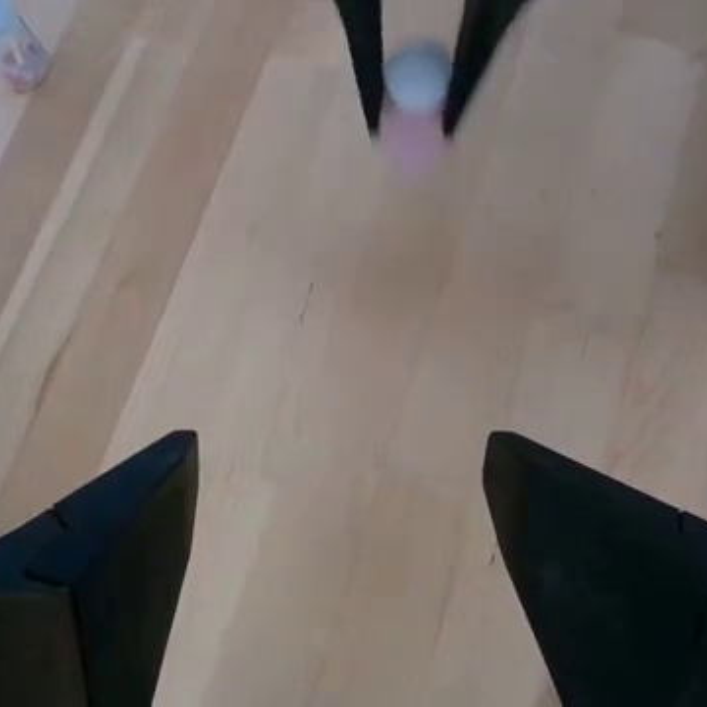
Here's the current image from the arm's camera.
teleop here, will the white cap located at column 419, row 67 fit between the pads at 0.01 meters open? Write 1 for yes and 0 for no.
0
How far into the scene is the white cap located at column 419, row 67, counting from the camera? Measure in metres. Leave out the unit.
0.234
